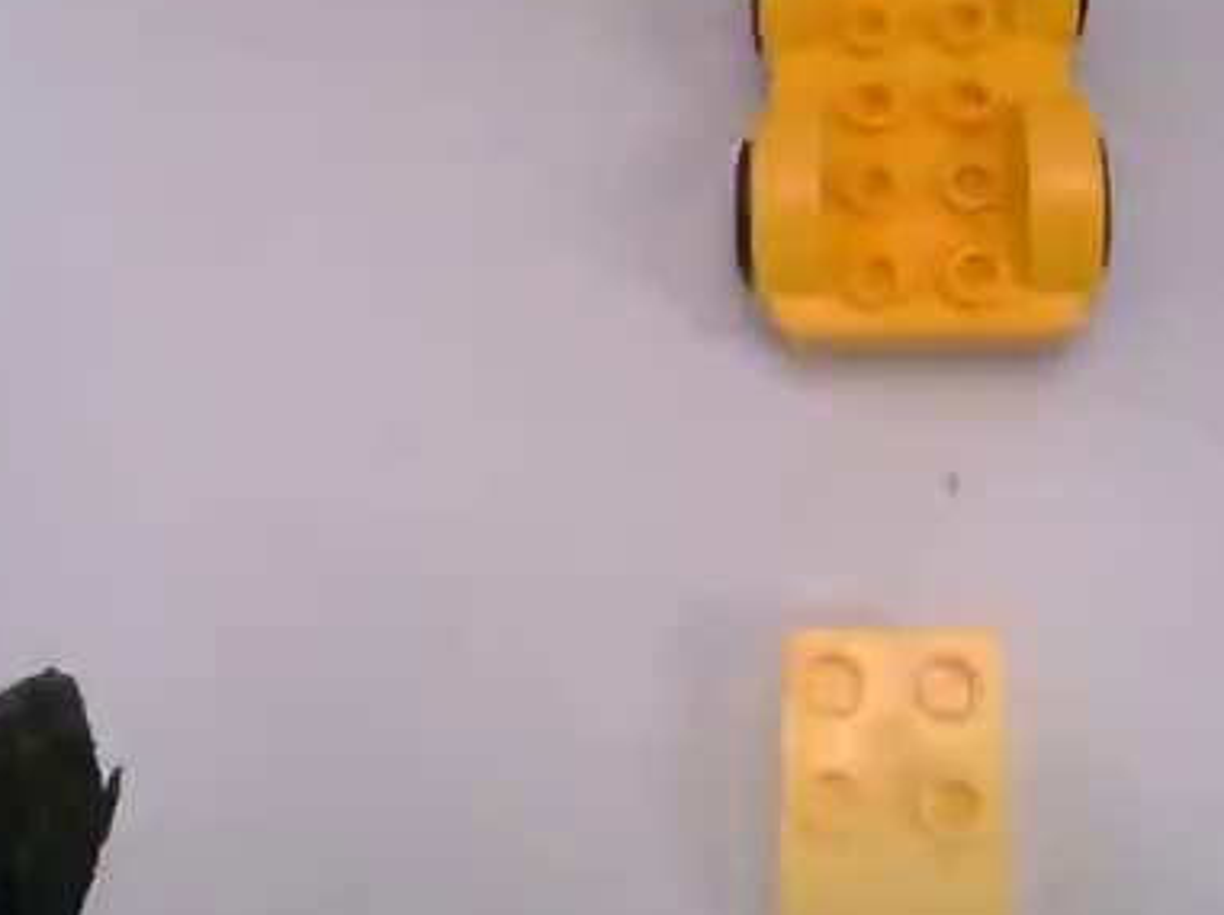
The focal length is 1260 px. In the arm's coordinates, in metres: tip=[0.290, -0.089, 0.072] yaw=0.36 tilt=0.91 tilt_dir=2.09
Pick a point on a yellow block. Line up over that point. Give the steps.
Yellow block: pixel (894, 820)
Where the gripper would land: (846, 793)
Offset right in the image ≈ 0.006 m
Offset up in the image ≈ -0.004 m
Image right, in the arm's axes = (cos(yaw), sin(yaw)) = (cos(0.36), sin(0.36)) = (0.936, 0.352)
Image up, in the arm's axes = (-sin(yaw), cos(yaw)) = (-0.352, 0.936)
Move = offset right × image right + offset up × image up = 0.006 × (0.936, 0.352) + (-0.004) × (-0.352, 0.936) = (0.007, -0.002) m
Goal = tip + move = (0.290, -0.089) + (0.007, -0.002) = (0.297, -0.091) m
Length of the move = √(0.007² + (-0.002)²) = 0.007 m
Lined up before moving (within 0.02 m)? 0.007 < 0.02, so yes
